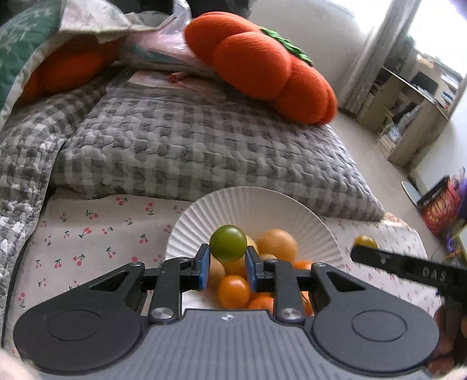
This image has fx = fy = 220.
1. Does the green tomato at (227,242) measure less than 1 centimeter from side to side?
no
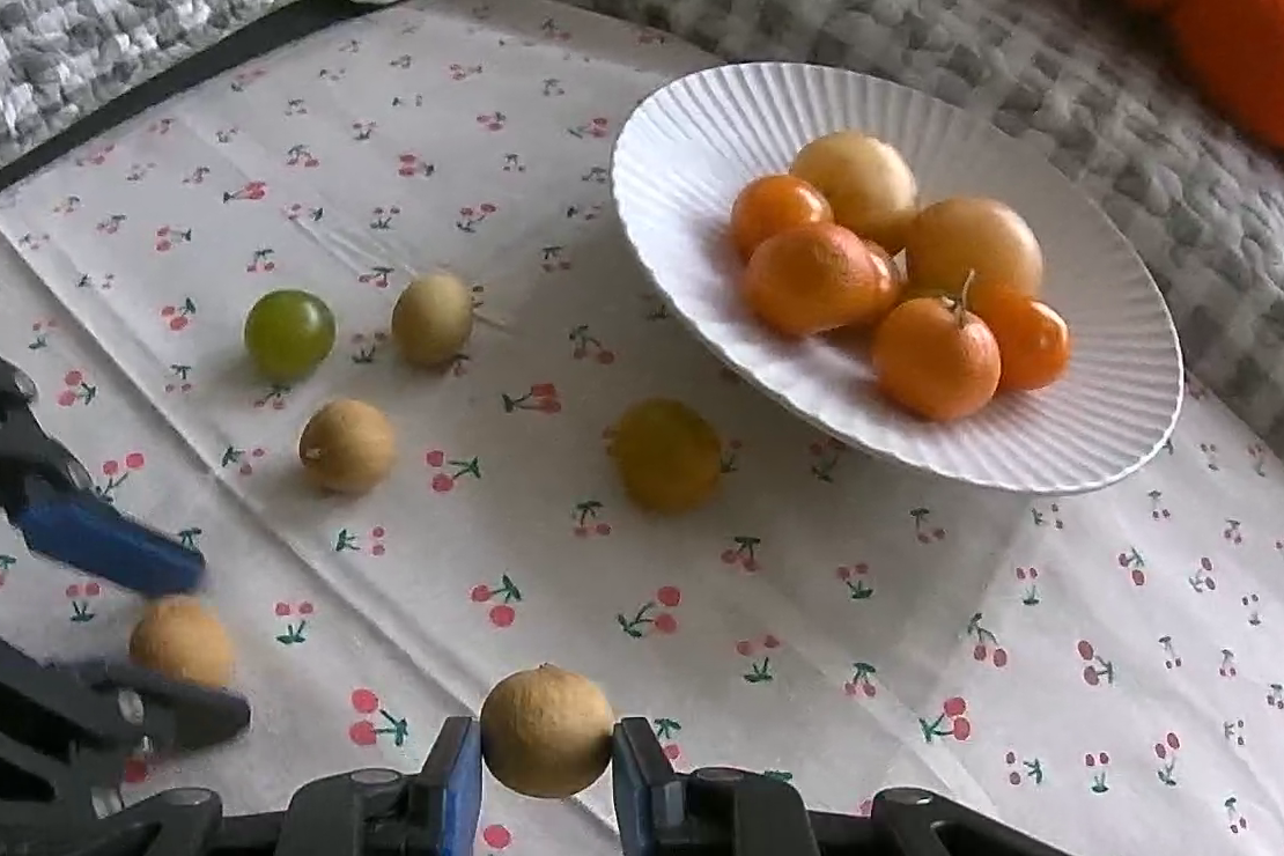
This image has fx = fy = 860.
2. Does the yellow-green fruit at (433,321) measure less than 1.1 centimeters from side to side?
no
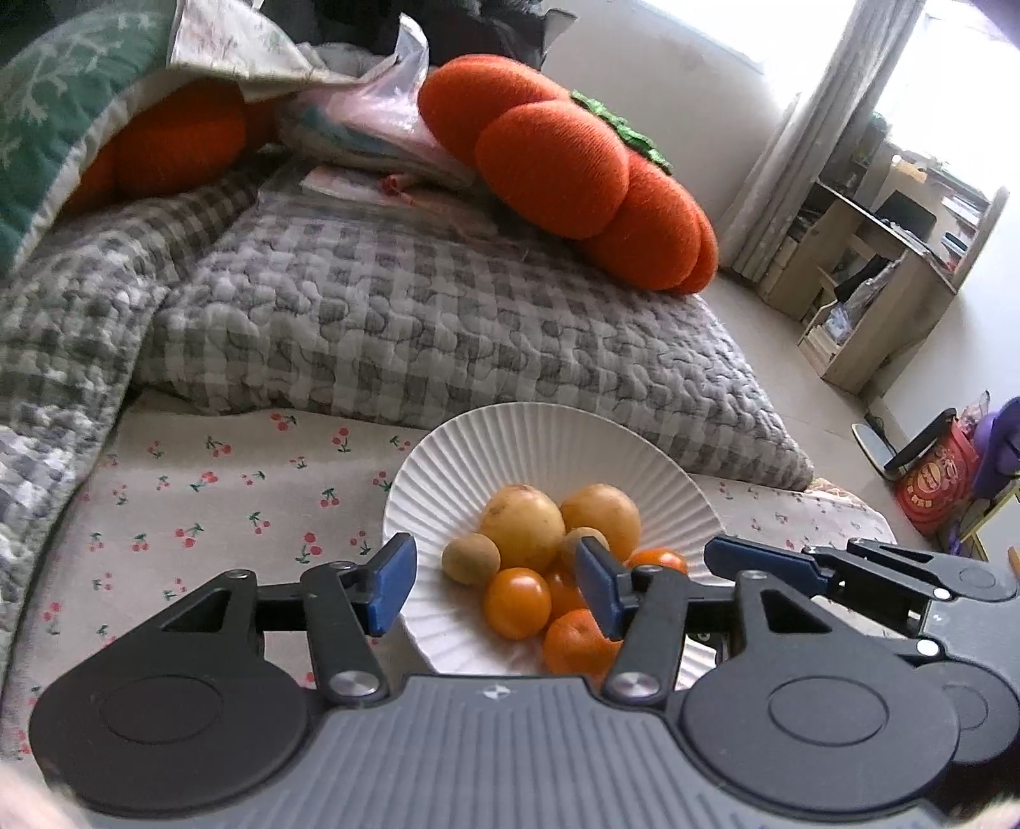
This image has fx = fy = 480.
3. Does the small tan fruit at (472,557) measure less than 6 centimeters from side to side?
yes
